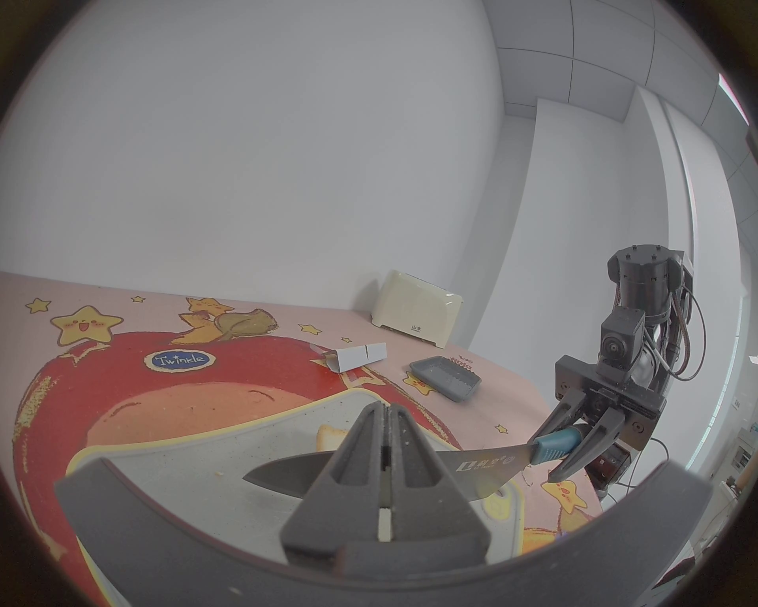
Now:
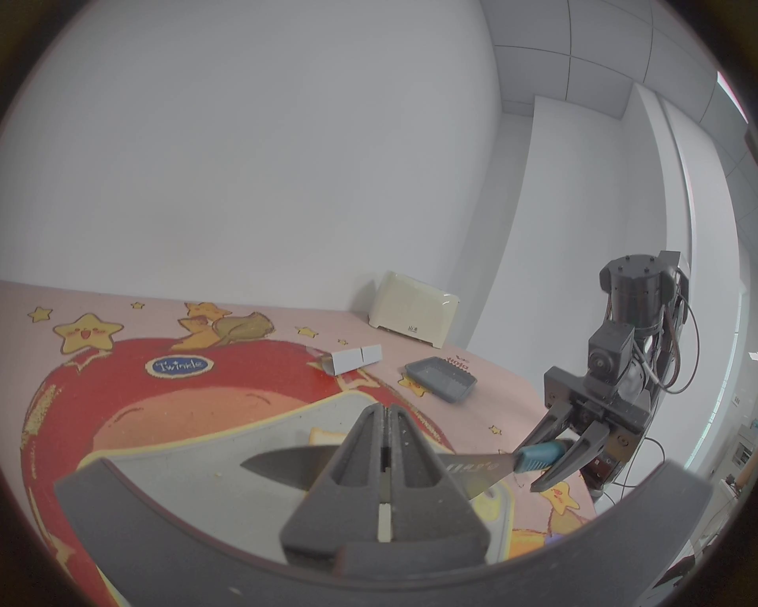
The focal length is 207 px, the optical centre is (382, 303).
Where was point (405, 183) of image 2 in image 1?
[409, 182]
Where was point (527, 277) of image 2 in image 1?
[529, 278]
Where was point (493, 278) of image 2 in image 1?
[495, 279]
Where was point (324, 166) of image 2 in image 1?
[329, 163]
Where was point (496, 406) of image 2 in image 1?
[501, 405]
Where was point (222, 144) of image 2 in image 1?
[227, 139]
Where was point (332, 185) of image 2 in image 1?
[337, 183]
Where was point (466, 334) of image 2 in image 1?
[467, 335]
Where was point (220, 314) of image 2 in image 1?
[222, 310]
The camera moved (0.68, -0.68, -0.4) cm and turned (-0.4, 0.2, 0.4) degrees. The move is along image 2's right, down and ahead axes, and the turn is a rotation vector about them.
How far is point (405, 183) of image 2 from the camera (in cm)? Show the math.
In image 1: (409, 182)
Lens distortion: too large to triangulate
Estimated depth ≈ 62.6 cm
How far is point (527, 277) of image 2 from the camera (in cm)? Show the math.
In image 1: (529, 278)
Lens distortion: too large to triangulate
Estimated depth ≈ 119.0 cm
